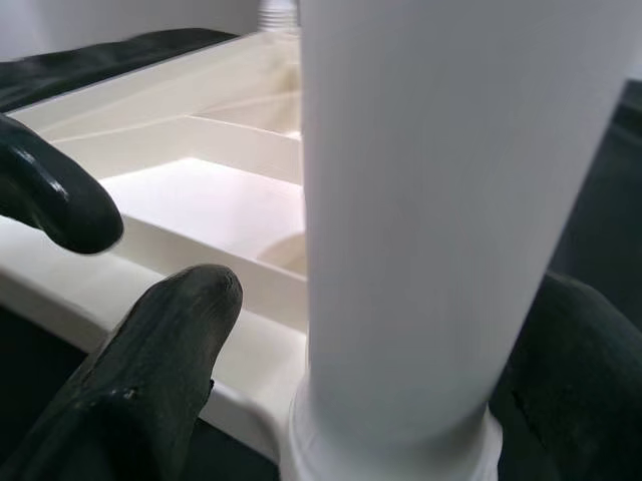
What's the z-distance of the surface at (626,363) from the camera?
=> I'd say 6.1 centimetres.
How far into the scene is the surface at (338,413), counting from the camera?
=> I'd estimate 7.1 centimetres.
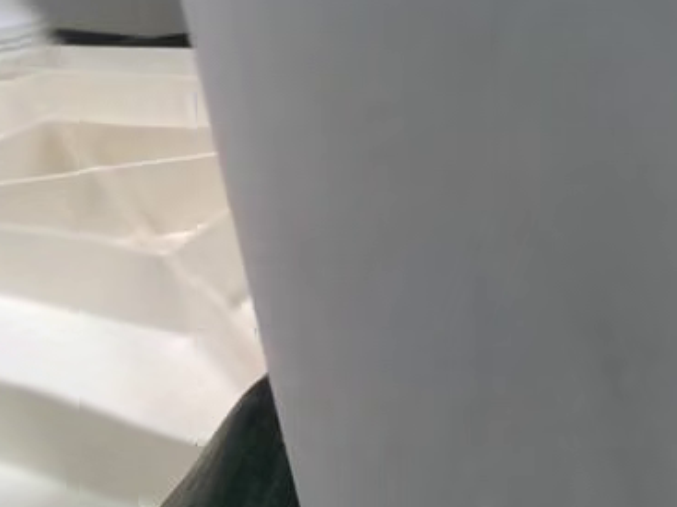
What's the z-distance of the surface at (526,432) from the camera?
=> I'd say 5.1 centimetres.
How far into the scene is the surface at (471,406), counting from the camera?
=> I'd estimate 5.2 centimetres.
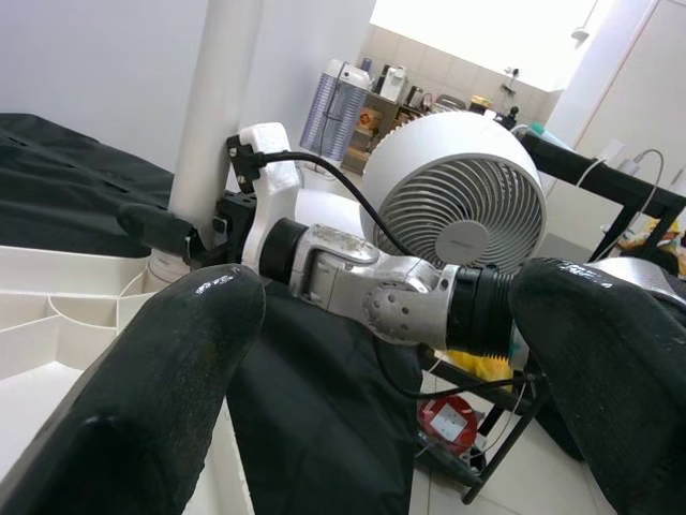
What's the z-distance of the surface at (17,335) from the camera?
=> I'd say 25.2 centimetres.
How far into the scene is the white fan at (456,188), counting from the camera?
=> I'd estimate 53.2 centimetres.
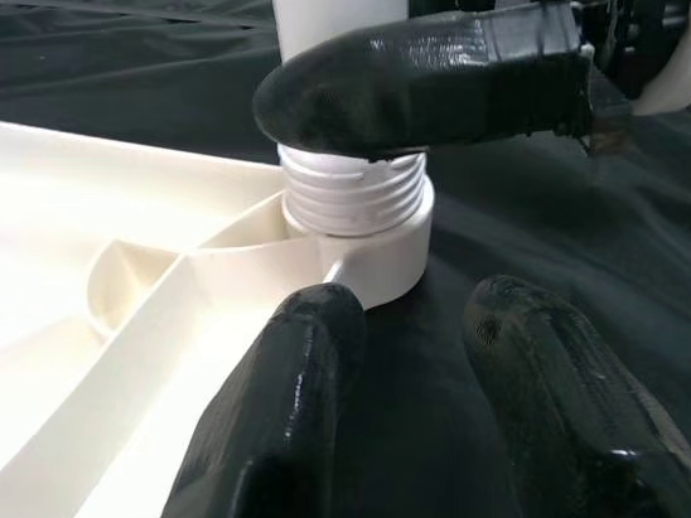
What's the z-distance of the threaded corner socket at (354,185) from the camera?
=> I'd say 17.1 centimetres.
How far into the scene is the surface at (610,199), counting from the camera?
=> I'd estimate 25.6 centimetres.
